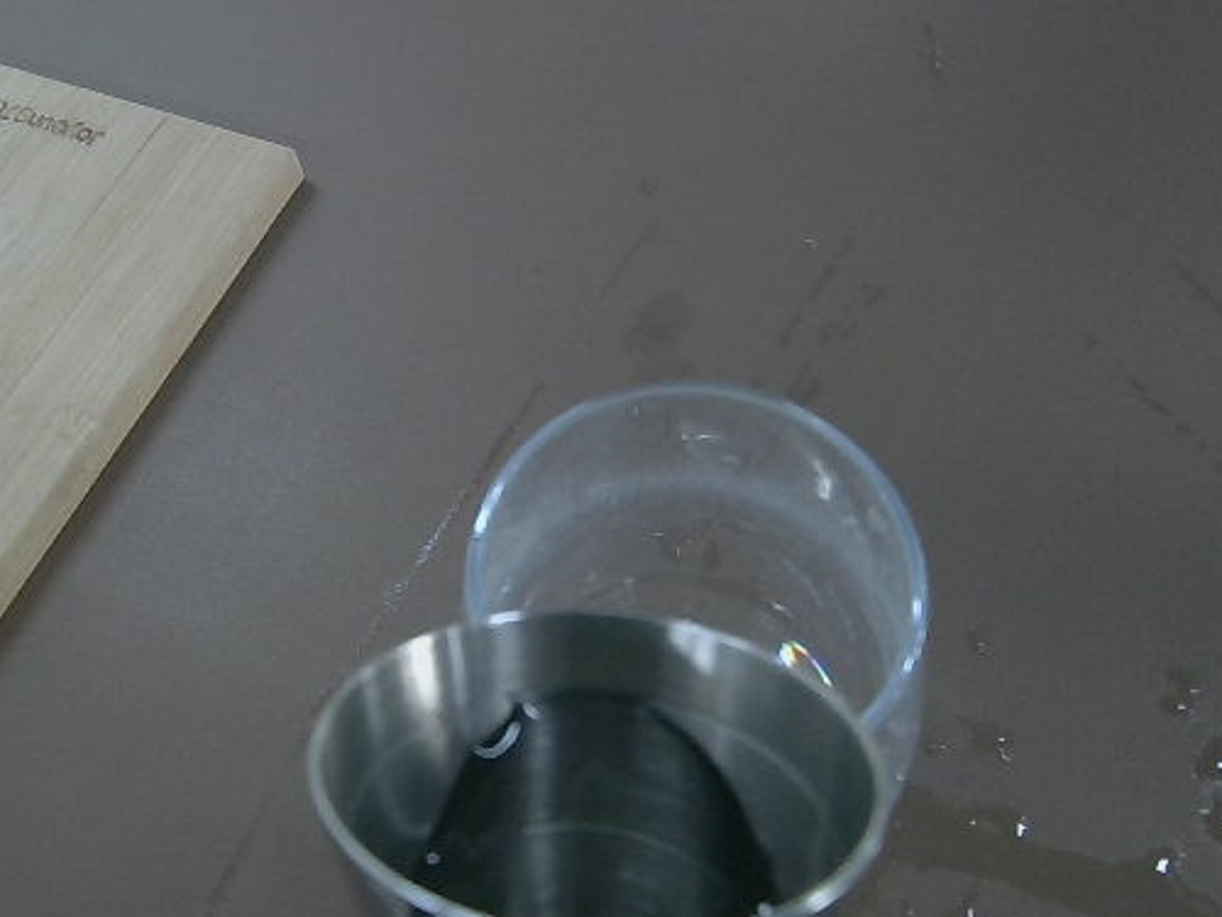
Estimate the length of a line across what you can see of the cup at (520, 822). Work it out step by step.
Actual span ≈ 8.3 cm
Edges: (323, 822), (881, 822)
Span in the image = 881 - 323 = 558 px
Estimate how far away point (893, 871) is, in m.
0.31
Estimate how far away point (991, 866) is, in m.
0.31
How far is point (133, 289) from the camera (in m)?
0.43
